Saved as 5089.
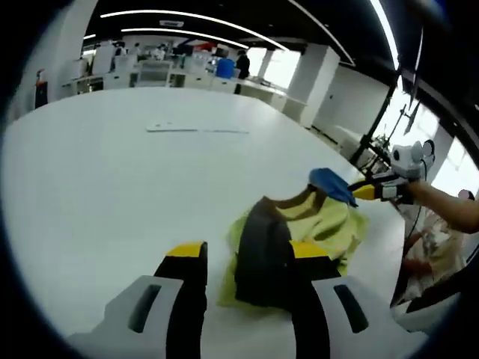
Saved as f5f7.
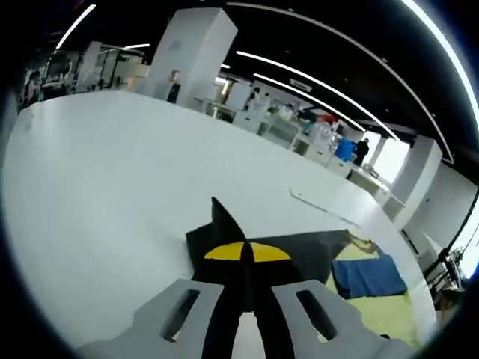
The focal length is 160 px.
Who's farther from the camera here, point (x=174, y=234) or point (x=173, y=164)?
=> Point (x=173, y=164)
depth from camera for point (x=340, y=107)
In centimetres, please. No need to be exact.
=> 537 centimeters
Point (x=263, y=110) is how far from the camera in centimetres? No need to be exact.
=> 224 centimeters
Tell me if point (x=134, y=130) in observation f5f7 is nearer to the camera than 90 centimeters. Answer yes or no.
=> Yes
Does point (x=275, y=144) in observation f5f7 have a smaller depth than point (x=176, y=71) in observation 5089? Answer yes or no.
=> Yes
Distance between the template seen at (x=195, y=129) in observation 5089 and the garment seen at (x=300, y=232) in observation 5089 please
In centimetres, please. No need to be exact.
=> 33 centimeters
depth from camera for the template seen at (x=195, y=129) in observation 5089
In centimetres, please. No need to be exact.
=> 38 centimeters
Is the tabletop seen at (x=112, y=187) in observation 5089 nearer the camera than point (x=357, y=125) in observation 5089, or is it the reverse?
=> The tabletop seen at (x=112, y=187) in observation 5089
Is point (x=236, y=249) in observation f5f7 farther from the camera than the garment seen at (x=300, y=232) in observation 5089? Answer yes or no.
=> No
